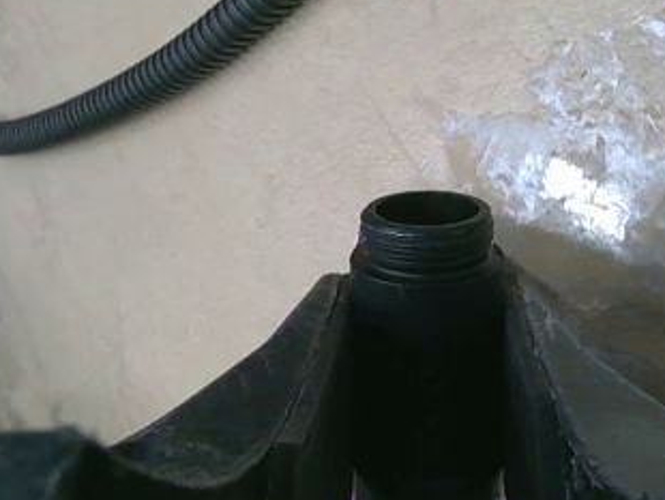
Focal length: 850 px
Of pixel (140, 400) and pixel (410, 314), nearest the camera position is pixel (410, 314).
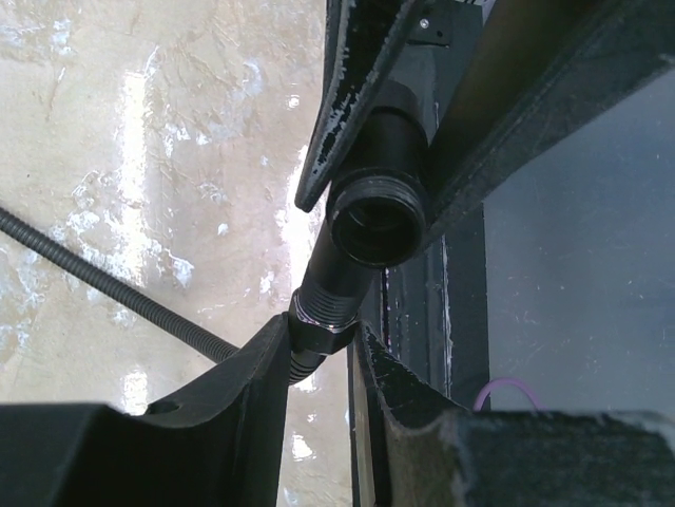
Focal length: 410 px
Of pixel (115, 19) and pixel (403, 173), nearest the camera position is pixel (403, 173).
